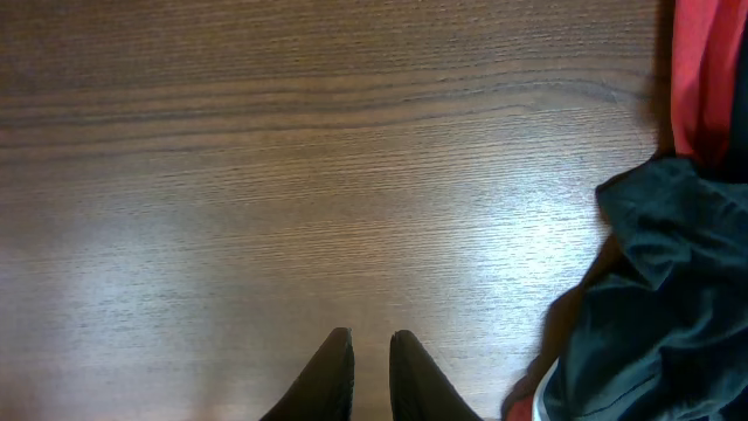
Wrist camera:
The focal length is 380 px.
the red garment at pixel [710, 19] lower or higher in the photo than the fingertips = higher
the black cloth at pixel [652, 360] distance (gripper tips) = 24.9 cm
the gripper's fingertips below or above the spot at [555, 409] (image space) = above
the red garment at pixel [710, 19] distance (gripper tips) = 22.8 cm
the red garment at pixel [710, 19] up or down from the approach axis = up
